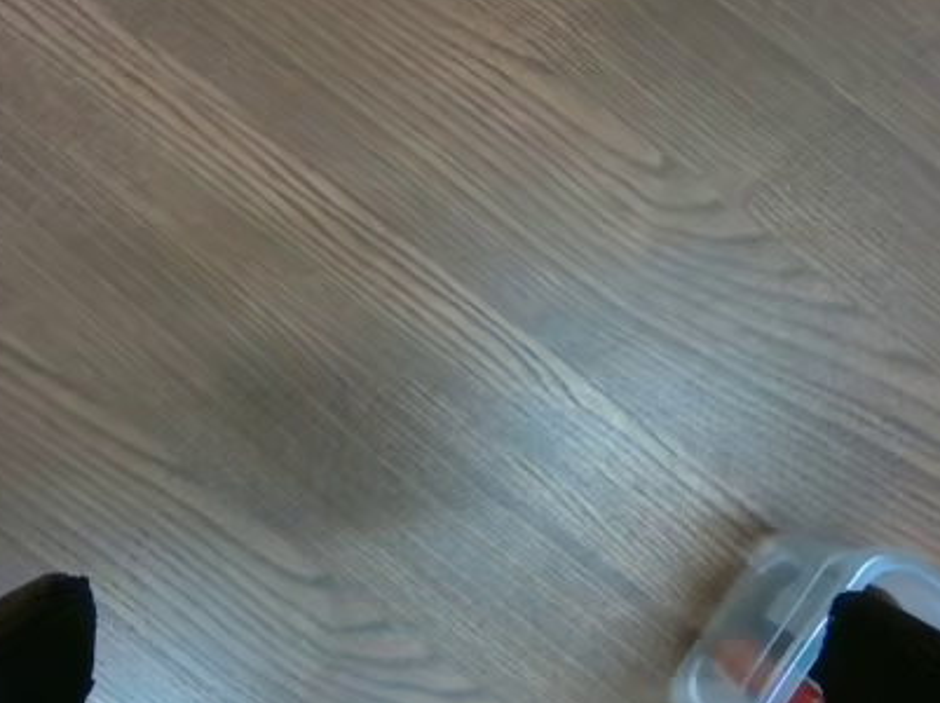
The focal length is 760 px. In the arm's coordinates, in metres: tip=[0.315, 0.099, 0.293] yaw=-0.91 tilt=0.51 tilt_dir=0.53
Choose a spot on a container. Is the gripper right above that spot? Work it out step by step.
Container: at (798, 584)
Spot straight below the gripper: (411, 446)
Offset right in the picture ~ 0.208 m
Offset up in the picture ~ -0.073 m
Picture right, in the arm's axes = (cos(yaw), sin(yaw)) = (cos(-0.91), sin(-0.91)) = (0.614, -0.790)
Picture up, in the arm's axes = (-sin(yaw), cos(yaw)) = (0.790, 0.614)
Move = offset right * picture right + offset up * picture up = 0.208 * (0.614, -0.790) + (-0.073) * (0.790, 0.614) = (0.070, -0.209) m
New position = tip + move = (0.315, 0.099) + (0.070, -0.209) = (0.385, -0.110) m
Length of the move = sqrt(0.070**2 + (-0.209)**2) = 0.220 m
Lined up (within 0.02 m)? 0.220 >= 0.02, so no
